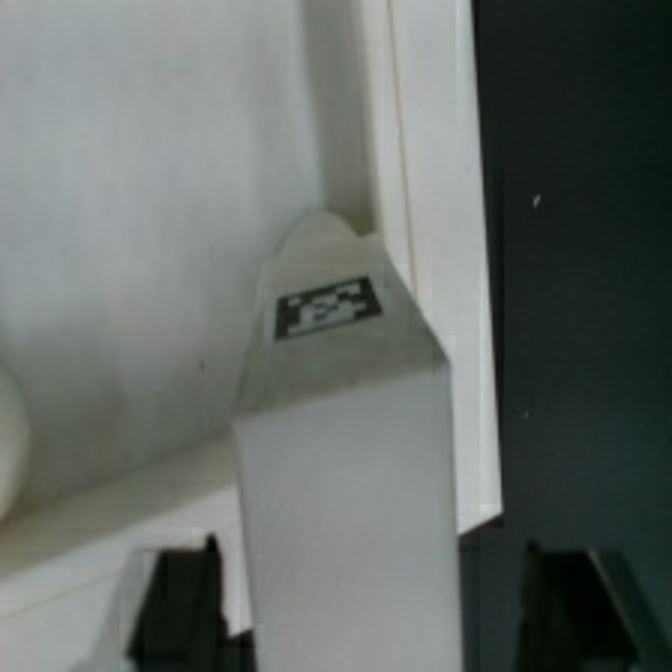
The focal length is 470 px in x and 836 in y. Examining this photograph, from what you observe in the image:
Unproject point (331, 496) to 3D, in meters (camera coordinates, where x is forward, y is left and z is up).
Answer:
(0.069, 0.001, -0.014)

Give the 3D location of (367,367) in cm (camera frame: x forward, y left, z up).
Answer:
(7.0, -0.4, -0.3)

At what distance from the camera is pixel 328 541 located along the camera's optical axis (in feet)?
0.23

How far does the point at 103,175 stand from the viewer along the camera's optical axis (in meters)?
0.14

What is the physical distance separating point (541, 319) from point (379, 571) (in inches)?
4.72

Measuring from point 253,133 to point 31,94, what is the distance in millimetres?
64

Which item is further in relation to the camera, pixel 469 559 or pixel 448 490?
pixel 469 559

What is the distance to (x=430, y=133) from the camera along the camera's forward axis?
126 millimetres

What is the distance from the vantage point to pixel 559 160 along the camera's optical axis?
0.527 feet

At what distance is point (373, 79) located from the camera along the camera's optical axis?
0.403 feet

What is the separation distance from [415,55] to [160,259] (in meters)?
0.09

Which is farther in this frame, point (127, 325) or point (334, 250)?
point (127, 325)

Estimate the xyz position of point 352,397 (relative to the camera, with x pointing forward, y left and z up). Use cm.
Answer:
(6.7, -0.2, -0.5)

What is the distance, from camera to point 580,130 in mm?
160

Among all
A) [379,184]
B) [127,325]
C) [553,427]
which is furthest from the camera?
[553,427]

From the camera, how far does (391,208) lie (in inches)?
5.06

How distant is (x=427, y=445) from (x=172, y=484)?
0.348ft

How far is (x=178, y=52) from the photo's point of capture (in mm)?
141

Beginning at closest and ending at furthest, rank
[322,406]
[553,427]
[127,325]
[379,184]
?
[322,406], [379,184], [127,325], [553,427]

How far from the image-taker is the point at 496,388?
171mm

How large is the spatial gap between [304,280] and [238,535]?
55mm

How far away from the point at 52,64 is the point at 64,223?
1.03 inches

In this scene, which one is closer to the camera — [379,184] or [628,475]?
[379,184]
